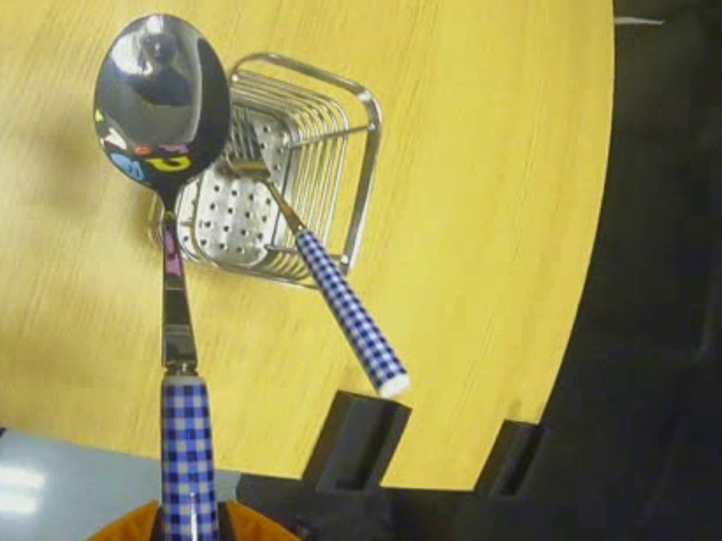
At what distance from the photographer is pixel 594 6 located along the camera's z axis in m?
0.514

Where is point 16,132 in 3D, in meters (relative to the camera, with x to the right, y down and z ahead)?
(-0.180, -0.089, 0.261)

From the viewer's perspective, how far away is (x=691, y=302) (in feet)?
2.353

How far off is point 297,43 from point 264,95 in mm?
55

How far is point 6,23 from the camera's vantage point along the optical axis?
0.250 m

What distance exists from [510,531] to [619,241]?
0.504 metres

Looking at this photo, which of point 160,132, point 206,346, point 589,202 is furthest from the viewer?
point 589,202

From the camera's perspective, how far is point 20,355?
27.2 centimetres

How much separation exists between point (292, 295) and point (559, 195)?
0.879 ft

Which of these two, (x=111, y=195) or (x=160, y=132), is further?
(x=111, y=195)

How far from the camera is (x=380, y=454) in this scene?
39.5 centimetres

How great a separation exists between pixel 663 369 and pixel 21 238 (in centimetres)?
78.7

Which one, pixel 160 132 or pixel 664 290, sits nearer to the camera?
pixel 160 132

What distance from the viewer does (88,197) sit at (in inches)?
11.27

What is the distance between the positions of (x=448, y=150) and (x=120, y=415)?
305 millimetres

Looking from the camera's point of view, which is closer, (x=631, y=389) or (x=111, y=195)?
(x=111, y=195)

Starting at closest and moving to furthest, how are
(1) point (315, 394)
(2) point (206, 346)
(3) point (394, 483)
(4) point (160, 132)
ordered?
1. (4) point (160, 132)
2. (2) point (206, 346)
3. (1) point (315, 394)
4. (3) point (394, 483)

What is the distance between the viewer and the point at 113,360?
301 millimetres

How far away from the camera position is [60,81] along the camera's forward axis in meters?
0.271

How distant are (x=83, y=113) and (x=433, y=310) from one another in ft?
0.913

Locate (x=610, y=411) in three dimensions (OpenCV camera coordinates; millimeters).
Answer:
(369, 219, 749)

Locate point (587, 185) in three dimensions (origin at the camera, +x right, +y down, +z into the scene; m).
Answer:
(0.215, -0.088, 0.502)

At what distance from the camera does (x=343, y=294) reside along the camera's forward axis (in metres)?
0.238
